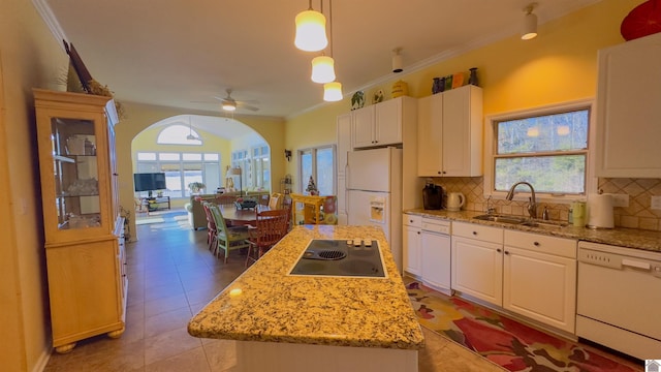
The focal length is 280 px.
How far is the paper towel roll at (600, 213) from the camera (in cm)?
227.0
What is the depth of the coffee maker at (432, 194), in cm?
348.3
